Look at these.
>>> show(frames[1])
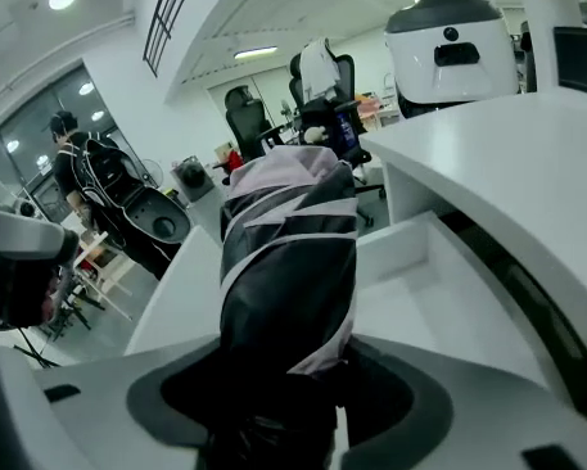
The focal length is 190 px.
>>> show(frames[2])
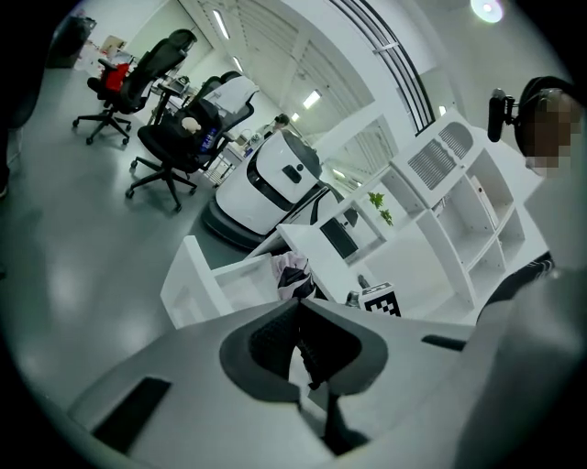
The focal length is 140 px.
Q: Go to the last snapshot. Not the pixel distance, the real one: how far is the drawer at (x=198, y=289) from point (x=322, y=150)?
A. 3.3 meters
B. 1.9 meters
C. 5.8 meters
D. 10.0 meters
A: B. 1.9 meters
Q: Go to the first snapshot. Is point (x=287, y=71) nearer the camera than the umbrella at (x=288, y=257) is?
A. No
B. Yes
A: A. No
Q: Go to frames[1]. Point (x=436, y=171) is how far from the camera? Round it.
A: 0.1 meters
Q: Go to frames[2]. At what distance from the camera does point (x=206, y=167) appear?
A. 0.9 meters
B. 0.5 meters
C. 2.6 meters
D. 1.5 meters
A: A. 0.9 meters
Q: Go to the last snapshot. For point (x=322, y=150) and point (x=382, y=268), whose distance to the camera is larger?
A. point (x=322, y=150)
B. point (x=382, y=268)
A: A. point (x=322, y=150)
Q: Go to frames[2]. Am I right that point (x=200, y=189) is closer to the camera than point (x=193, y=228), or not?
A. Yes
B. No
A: B. No
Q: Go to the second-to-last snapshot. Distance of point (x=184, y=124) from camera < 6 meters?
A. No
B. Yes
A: B. Yes
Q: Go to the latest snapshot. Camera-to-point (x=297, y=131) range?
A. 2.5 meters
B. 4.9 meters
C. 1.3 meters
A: B. 4.9 meters
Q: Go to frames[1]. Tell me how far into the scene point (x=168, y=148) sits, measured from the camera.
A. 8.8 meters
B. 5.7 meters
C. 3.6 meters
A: C. 3.6 meters
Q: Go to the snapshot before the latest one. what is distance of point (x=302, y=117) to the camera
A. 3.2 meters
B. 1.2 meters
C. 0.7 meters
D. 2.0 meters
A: B. 1.2 meters
